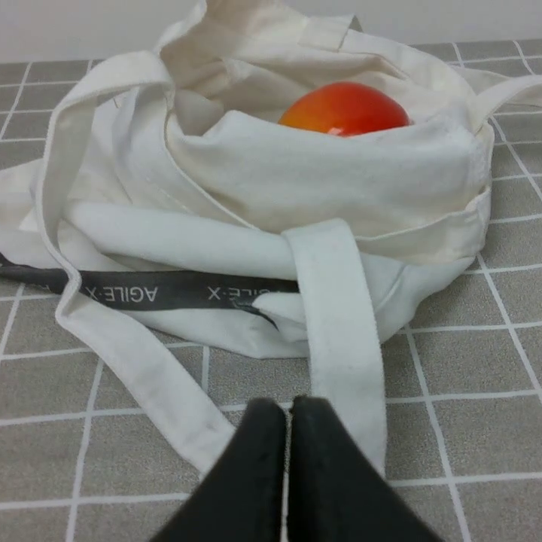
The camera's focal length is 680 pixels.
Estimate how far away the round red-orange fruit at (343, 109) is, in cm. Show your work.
Real size ≈ 5.8 cm
Edges: (280, 118), (395, 102)
Size in the image = √((395 − 280)² + (118 − 102)²) = 116 px
Depth = focal length × real size ÷ size in the image = 680 × 5.8 ÷ 116 = 34.0 cm
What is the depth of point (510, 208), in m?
0.385
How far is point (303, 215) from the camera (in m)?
0.308
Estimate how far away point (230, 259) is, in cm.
27.9
